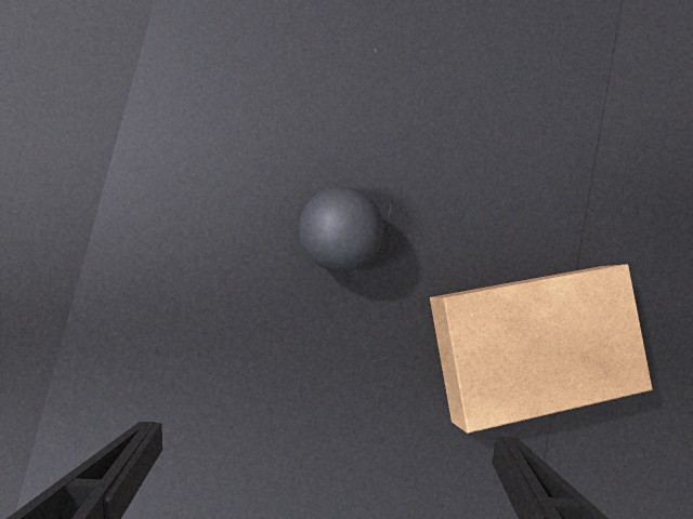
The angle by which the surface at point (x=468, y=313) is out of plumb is 90°.
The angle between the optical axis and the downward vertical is 10°.
